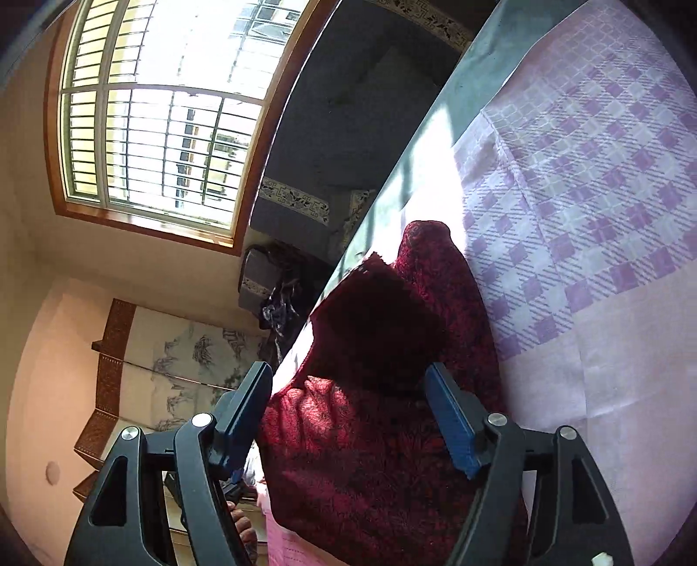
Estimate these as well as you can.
camera-to-painted folding screen distance (centimeters) = 174.4
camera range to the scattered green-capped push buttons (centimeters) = No scattered green-capped push buttons in view
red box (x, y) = Not visible
